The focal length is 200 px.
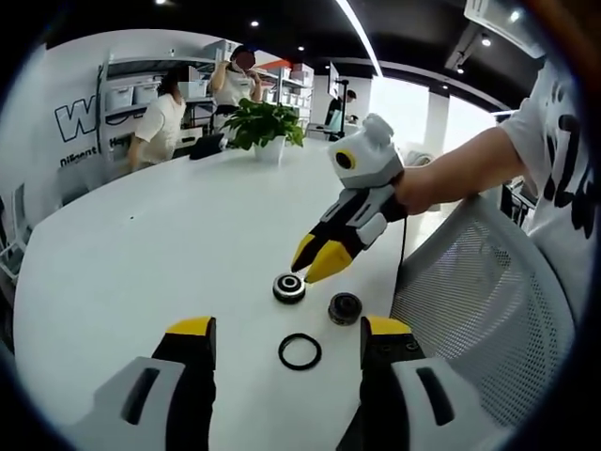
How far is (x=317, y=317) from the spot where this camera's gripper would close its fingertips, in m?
0.130

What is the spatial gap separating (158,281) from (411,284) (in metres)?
0.403

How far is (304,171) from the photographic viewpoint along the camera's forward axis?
783 mm

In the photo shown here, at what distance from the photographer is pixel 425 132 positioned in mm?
3724

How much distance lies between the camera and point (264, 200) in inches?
20.28

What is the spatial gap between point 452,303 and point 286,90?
4.575 m

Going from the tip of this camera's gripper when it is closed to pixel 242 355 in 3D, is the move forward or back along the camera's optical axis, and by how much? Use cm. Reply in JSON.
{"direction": "forward", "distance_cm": 6.3}

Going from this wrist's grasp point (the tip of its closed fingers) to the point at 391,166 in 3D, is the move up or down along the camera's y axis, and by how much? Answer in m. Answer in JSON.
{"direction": "up", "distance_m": 0.127}

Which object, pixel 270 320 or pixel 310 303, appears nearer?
pixel 270 320

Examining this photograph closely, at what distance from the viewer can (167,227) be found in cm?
37.2

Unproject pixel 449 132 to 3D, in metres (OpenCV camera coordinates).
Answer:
(3.715, -2.361, 3.399)

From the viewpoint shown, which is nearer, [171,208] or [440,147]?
[171,208]

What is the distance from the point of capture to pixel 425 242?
0.968ft

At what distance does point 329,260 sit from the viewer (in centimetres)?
19.2

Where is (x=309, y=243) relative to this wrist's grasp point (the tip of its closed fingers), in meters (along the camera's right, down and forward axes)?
(0.009, -0.042, 0.110)

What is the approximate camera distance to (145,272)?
255 millimetres

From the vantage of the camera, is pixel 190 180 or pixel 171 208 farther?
pixel 190 180

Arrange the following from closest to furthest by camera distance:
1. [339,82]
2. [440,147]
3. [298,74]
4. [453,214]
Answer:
[453,214], [339,82], [298,74], [440,147]

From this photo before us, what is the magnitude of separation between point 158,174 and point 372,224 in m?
0.928

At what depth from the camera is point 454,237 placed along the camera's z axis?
239 millimetres

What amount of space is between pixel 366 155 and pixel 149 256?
0.380 m

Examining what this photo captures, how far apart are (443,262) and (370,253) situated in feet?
0.469

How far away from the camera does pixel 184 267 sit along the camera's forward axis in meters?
0.282

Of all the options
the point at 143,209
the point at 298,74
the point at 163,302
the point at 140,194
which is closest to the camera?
the point at 163,302

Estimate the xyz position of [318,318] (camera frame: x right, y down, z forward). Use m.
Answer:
(0.026, 0.111, 0.231)

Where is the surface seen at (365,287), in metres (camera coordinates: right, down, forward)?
(0.102, 0.087, 0.280)

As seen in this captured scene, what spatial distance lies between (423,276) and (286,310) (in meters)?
0.215
